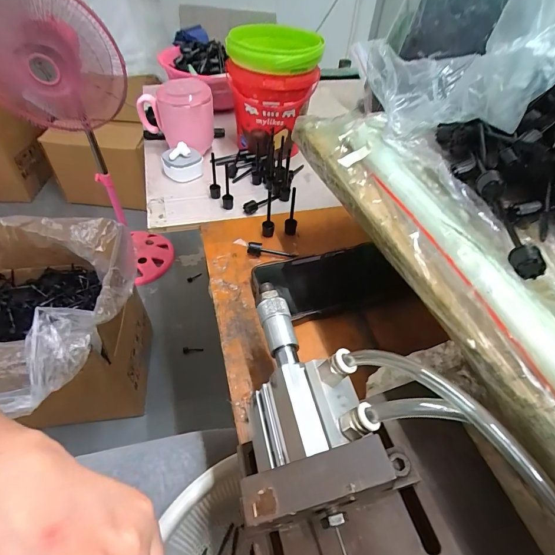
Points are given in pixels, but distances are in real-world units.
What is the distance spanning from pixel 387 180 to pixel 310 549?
243mm

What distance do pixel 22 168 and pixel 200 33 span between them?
1.239 m

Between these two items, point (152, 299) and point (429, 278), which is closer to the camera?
point (429, 278)

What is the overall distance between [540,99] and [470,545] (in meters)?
0.318

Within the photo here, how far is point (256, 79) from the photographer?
0.439m

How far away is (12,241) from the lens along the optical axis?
0.821m

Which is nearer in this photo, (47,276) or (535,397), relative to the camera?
(535,397)

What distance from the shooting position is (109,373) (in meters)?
0.742

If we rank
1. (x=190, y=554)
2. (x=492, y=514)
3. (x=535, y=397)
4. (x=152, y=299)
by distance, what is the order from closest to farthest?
(x=535, y=397), (x=492, y=514), (x=190, y=554), (x=152, y=299)

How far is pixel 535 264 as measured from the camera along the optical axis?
178mm

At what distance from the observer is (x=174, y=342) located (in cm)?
109.9

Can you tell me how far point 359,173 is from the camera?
26.4cm

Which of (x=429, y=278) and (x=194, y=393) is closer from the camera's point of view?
(x=429, y=278)

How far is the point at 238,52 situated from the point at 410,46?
22.0 cm

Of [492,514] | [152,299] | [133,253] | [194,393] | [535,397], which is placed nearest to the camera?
[535,397]

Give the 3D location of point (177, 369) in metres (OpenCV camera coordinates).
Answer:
(-0.326, 0.297, 1.066)

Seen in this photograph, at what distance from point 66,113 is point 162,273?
1.963 feet

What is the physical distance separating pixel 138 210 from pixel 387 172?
1.506 meters

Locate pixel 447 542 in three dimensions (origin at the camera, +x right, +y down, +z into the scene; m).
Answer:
(0.093, 0.144, 0.180)

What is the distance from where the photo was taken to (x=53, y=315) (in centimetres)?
56.6

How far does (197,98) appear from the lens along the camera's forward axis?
0.456 meters

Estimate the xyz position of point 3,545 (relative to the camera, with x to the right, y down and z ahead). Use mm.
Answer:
(-110, 107, 130)

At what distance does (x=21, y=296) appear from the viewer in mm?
816
